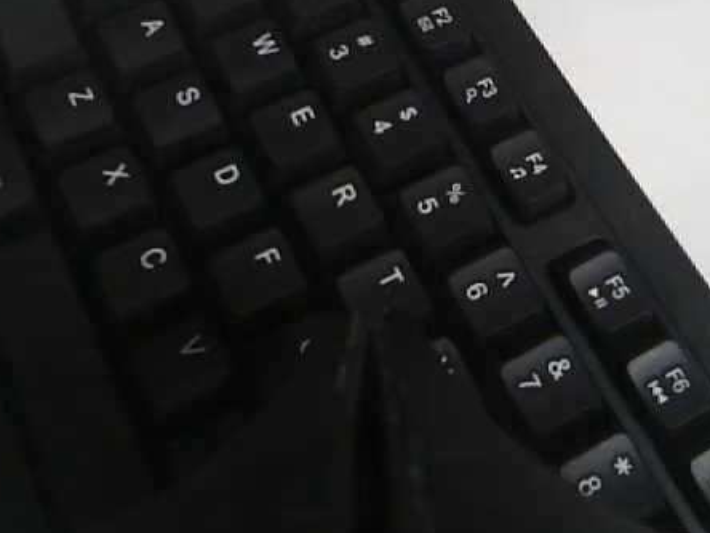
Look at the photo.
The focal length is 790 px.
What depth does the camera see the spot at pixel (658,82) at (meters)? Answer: 0.185 meters
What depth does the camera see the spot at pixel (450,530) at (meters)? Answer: 0.062 meters
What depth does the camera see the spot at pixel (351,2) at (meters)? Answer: 0.164 meters
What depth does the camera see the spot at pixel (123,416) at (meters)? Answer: 0.141 meters
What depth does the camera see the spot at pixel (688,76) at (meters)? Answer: 0.186 meters
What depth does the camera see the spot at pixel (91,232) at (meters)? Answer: 0.149 meters
